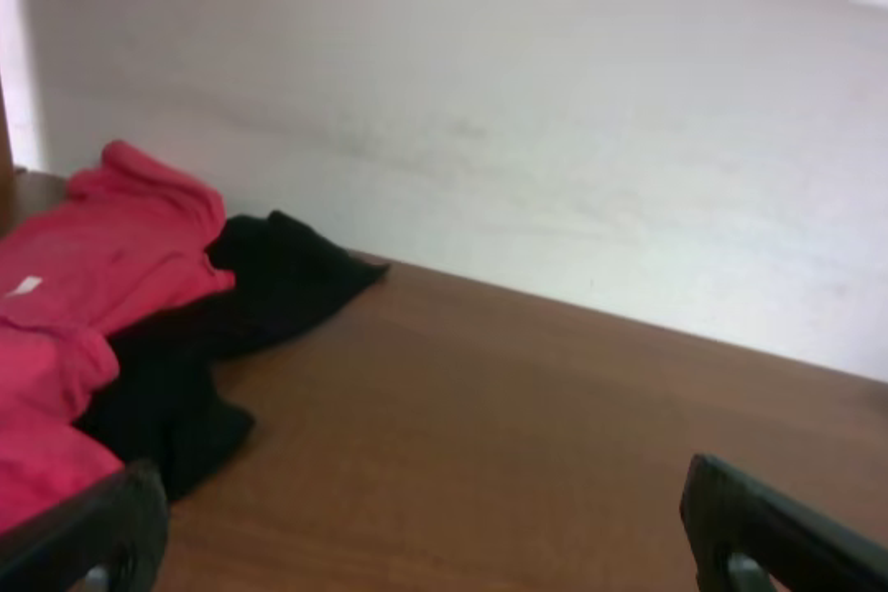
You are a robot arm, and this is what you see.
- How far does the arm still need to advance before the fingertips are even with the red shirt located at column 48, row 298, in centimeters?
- 26.4 centimeters
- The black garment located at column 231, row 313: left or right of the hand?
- Left
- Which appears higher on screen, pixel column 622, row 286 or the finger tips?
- Pixel column 622, row 286
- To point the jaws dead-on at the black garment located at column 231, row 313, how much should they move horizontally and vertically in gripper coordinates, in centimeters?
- 16.6 centimeters to the left, 13.7 centimeters down
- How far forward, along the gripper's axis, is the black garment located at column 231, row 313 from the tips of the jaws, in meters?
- 0.325 meters
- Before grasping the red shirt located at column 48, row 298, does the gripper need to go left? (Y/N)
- Y
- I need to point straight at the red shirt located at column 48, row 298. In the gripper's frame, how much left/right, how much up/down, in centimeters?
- 26.9 centimeters to the left, 9.3 centimeters down
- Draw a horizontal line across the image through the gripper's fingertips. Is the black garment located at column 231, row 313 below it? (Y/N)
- N
